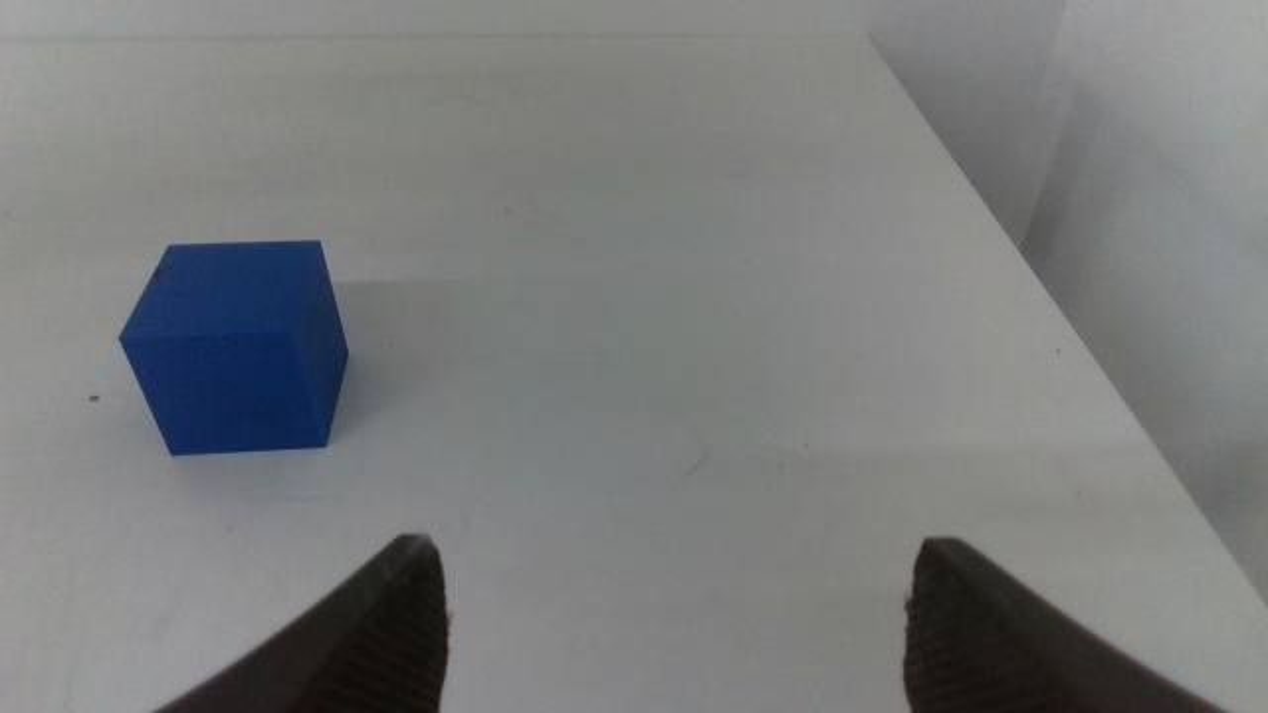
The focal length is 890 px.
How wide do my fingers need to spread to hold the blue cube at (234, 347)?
For the blue cube at (234, 347), the width is 72 millimeters.
